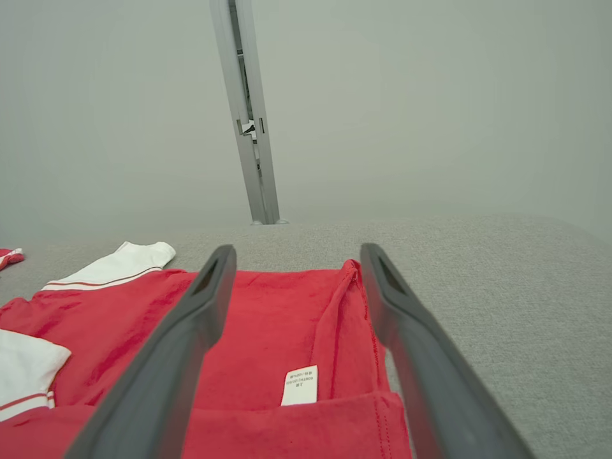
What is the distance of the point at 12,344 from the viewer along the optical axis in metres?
0.283

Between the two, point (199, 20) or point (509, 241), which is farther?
point (199, 20)

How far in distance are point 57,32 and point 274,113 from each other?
53.2 centimetres

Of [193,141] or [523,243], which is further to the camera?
[193,141]

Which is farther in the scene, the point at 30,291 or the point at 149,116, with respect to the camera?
the point at 149,116

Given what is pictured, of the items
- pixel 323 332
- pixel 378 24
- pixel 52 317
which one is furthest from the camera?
pixel 378 24

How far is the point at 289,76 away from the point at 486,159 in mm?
481

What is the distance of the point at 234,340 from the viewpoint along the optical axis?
28.6 cm

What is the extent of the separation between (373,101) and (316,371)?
60.9 cm

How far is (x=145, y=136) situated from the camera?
29.82 inches

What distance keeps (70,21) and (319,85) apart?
1.896 feet

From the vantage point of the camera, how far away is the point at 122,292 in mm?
353

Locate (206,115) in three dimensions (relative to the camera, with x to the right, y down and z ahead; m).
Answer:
(-0.234, -0.269, 0.727)

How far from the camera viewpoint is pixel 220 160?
2.542 feet

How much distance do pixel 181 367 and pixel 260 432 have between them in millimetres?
187

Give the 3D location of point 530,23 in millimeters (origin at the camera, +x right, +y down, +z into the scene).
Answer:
(434, -399, 611)

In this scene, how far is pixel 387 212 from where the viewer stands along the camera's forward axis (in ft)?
2.636

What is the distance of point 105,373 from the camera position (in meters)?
0.260

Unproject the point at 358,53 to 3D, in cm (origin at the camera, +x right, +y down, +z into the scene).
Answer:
(10.9, -36.3, 65.2)

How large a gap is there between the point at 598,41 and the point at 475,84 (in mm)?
236

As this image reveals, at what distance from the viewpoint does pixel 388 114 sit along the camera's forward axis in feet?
2.306

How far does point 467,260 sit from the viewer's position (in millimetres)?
379

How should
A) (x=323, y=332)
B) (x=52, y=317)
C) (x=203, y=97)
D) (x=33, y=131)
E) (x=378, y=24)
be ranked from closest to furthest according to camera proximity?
1. (x=323, y=332)
2. (x=52, y=317)
3. (x=378, y=24)
4. (x=203, y=97)
5. (x=33, y=131)
